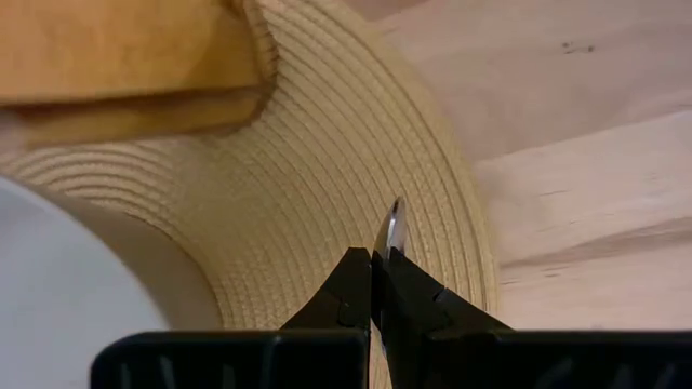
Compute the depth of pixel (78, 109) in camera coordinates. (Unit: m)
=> 0.164
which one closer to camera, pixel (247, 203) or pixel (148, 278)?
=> pixel (148, 278)
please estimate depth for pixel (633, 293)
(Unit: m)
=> 0.151
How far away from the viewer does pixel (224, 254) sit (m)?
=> 0.164
